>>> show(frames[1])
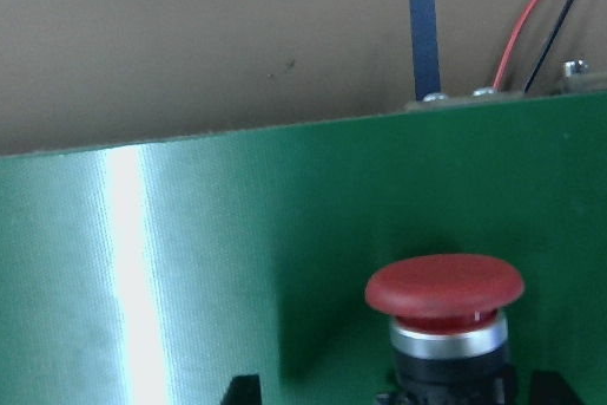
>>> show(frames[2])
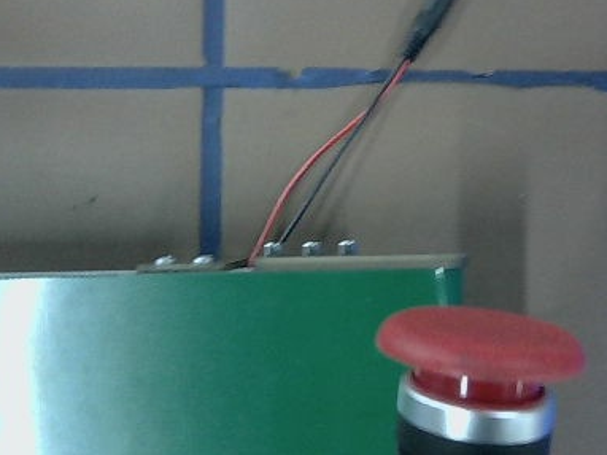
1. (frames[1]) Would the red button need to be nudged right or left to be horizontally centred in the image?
left
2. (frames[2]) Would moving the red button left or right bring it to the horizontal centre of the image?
left
